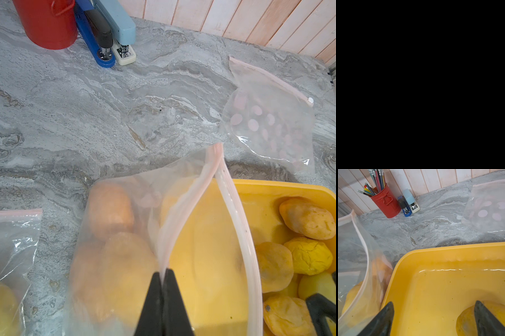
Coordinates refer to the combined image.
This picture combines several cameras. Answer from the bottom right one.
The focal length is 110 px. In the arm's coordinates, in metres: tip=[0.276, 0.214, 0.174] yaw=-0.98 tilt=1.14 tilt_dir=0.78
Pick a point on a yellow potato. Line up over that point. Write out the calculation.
Yellow potato: at (466, 324)
Where the gripper would land: (459, 319)
Offset right in the image ~ 0.013 m
Offset up in the image ~ -0.006 m
Image right, in the arm's axes = (cos(yaw), sin(yaw)) = (cos(-0.98), sin(-0.98)) = (0.557, -0.830)
Image up, in the arm's axes = (-sin(yaw), cos(yaw)) = (0.830, 0.557)
Move = offset right * image right + offset up * image up = 0.013 * (0.557, -0.830) + (-0.006) * (0.830, 0.557) = (0.002, -0.014) m
New position = tip + move = (0.276, 0.214) + (0.002, -0.014) = (0.278, 0.200) m
Distance to move = sqrt(0.002**2 + (-0.014)**2) = 0.014 m
Already lined up (within 0.02 m)? 0.014 < 0.02, so yes
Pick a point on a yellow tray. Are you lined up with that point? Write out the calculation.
Yellow tray: at (486, 250)
Where the gripper would land: (459, 319)
Offset right in the image ~ 0.071 m
Offset up in the image ~ 0.111 m
Image right, in the arm's axes = (cos(yaw), sin(yaw)) = (cos(-0.98), sin(-0.98)) = (0.557, -0.830)
Image up, in the arm's axes = (-sin(yaw), cos(yaw)) = (0.830, 0.557)
Move = offset right * image right + offset up * image up = 0.071 * (0.557, -0.830) + 0.111 * (0.830, 0.557) = (0.132, 0.003) m
New position = tip + move = (0.276, 0.214) + (0.132, 0.003) = (0.408, 0.217) m
Distance to move = sqrt(0.132**2 + 0.003**2) = 0.132 m
Lined up (within 0.02 m)? 0.132 >= 0.02, so no
